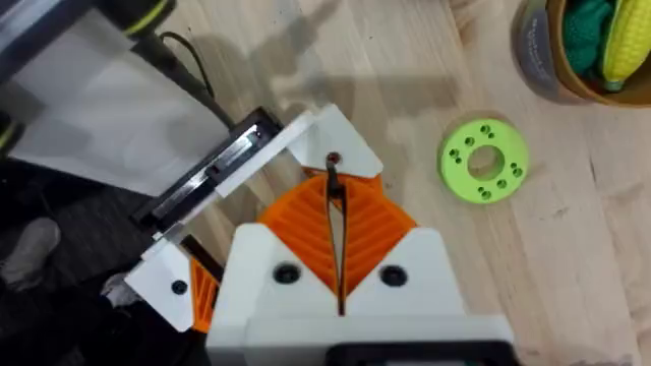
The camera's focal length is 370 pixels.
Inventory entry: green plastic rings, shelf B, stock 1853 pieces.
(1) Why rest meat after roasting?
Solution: Resting lets the meat hold on to more of its juices when it is cut.
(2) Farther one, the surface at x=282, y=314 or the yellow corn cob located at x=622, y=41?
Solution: the yellow corn cob located at x=622, y=41
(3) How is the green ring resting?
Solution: Lying flat
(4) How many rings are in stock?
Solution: There are 1853 pieces in stock.
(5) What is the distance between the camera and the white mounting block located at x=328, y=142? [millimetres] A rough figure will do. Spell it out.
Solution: two hundred twenty-one millimetres
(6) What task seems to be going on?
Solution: Two grippers seem to be working together above a wooden table.
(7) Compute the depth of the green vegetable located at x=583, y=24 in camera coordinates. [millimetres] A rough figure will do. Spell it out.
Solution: two hundred eighty-four millimetres
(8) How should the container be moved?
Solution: Keep it upright so that nothing inside falls out.
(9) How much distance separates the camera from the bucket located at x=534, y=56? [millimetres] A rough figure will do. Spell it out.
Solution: three hundred seven millimetres
